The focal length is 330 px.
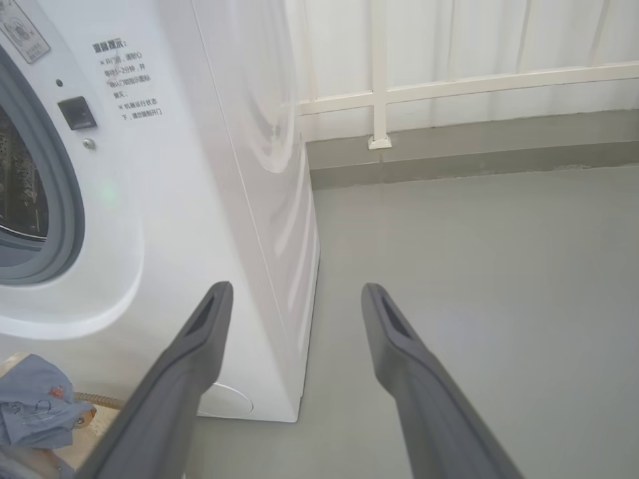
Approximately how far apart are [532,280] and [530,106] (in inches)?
28.64

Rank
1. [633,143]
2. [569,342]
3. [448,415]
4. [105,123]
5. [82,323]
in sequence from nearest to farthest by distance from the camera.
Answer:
1. [448,415]
2. [105,123]
3. [82,323]
4. [569,342]
5. [633,143]

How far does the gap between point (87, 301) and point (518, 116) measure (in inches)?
51.20

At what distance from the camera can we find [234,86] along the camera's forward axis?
0.942 feet

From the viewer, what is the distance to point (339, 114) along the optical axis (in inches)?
45.51

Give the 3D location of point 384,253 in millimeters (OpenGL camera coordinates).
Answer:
(151, -36, -794)

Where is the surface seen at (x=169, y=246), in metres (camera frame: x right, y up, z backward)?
(-0.133, -0.006, -0.274)

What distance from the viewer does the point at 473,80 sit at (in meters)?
1.03

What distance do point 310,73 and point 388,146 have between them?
34.0 centimetres

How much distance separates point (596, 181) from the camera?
3.026 ft

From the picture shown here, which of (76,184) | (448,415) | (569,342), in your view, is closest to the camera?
(448,415)

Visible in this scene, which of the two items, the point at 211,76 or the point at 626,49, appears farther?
the point at 626,49

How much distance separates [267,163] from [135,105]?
0.18 m

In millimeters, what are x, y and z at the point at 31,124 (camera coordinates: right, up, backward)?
(-226, 91, -236)

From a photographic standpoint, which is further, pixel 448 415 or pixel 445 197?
pixel 445 197

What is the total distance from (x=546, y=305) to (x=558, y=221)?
11.58 inches

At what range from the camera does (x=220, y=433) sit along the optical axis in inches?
18.18

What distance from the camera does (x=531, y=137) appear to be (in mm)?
1035

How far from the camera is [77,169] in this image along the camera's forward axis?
259mm

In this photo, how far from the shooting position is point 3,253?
0.36 metres

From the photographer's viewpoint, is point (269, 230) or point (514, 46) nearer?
point (269, 230)

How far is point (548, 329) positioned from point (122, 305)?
25.49 inches

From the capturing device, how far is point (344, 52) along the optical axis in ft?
3.38
